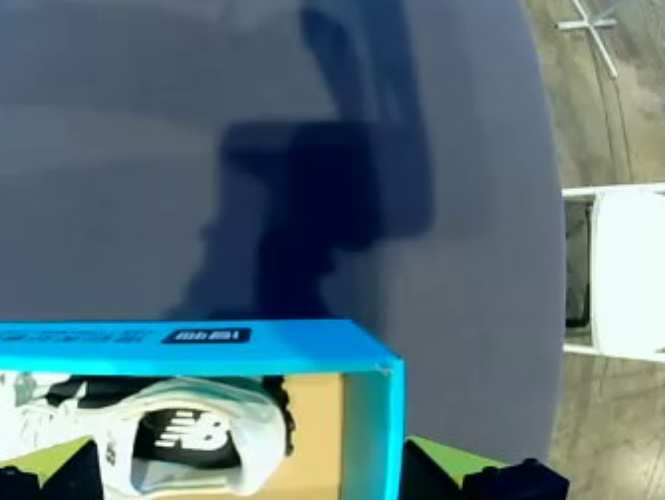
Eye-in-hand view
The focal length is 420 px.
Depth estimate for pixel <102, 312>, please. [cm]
31.9
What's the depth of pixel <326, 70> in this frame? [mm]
357
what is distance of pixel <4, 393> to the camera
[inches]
9.3
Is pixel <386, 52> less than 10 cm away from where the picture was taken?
Nope
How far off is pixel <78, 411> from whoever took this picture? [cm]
23.2
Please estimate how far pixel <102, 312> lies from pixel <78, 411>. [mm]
108
